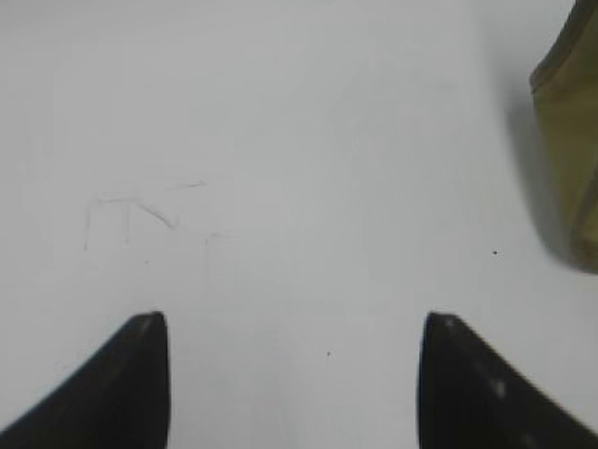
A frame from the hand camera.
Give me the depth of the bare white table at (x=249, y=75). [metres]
0.493 metres, roughly.
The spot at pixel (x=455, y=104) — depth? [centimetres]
It's about 47.3 centimetres away.
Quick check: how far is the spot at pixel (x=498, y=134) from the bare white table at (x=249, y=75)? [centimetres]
~17.8 centimetres
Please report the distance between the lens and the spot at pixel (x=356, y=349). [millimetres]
The spot at pixel (x=356, y=349) sits about 356 millimetres away.
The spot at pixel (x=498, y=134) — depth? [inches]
Looks like 17.9 inches.
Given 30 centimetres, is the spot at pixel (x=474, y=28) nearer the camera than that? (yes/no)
No.
